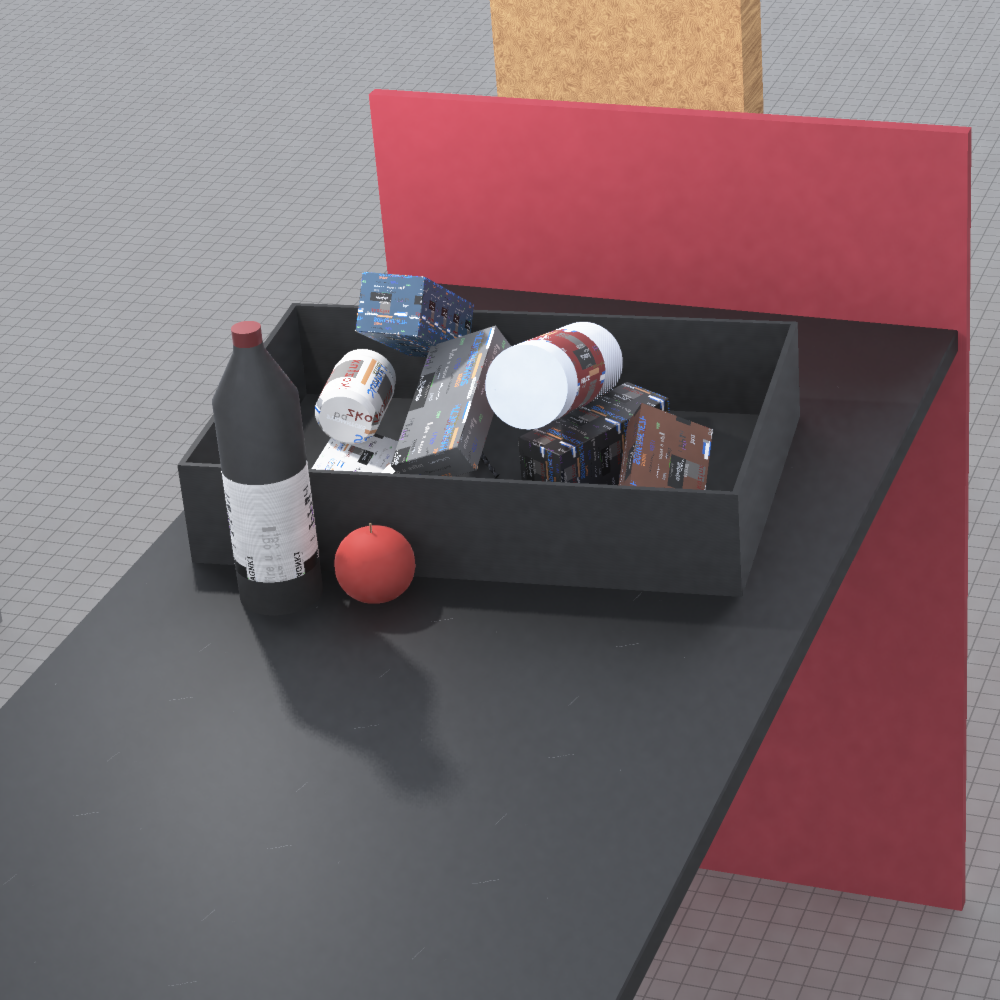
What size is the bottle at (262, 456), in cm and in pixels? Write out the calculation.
Actual size ~ 31.9 cm
Edge pixels: (245, 321), (283, 614)
Apparent size = sqrt((283 - 245)**2 + (614 - 321)**2) = 295 px
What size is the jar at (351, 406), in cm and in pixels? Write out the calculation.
Actual size ~ 11.2 cm
Edge pixels: (335, 439), (378, 353)
Apparent size = sqrt((378 - 335)**2 + (439 - 353)**2) = 96 px
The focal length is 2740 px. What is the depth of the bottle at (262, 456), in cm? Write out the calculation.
Depth = focal length * actual size / apparent size = 2740 * 31.9 / 295 = 296.3 cm
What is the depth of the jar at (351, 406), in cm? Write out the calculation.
Depth = focal length * actual size / apparent size = 2740 * 11.2 / 96 = 319.7 cm
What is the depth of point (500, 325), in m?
3.173
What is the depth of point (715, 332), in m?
3.110
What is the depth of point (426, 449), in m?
2.885
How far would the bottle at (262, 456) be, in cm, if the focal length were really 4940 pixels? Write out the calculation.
Depth = focal length * actual size / apparent size = 4940 * 31.9 / 295 = 534.2 cm
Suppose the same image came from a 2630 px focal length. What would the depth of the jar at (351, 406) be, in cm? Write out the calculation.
Depth = focal length * actual size / apparent size = 2630 * 11.2 / 96 = 306.8 cm
